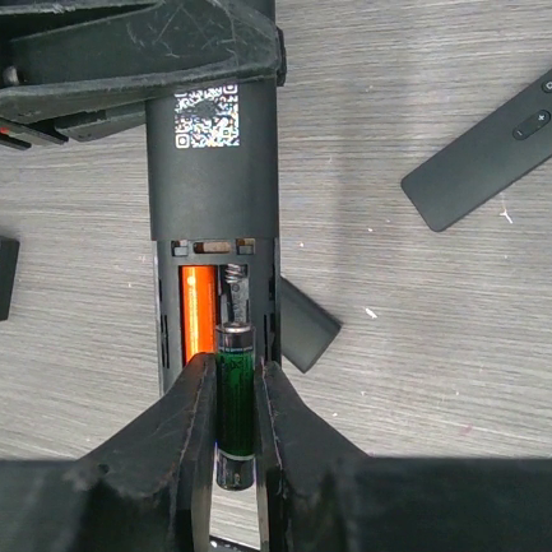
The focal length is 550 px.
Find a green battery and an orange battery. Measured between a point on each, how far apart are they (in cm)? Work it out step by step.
Green battery: pixel (233, 462), depth: about 13.8 cm
Orange battery: pixel (196, 274), depth: about 16.7 cm
Difference across the image: about 5.0 cm
Depth difference = 16.7 - 13.8 = 2.9 cm
Straight-line distance = sqrt(difference across the image^2 + depth difference^2) = sqrt(5.0^2 + 2.9^2) = 5.8 cm
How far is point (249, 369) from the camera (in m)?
0.137
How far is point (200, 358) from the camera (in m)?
0.137
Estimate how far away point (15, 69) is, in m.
0.150
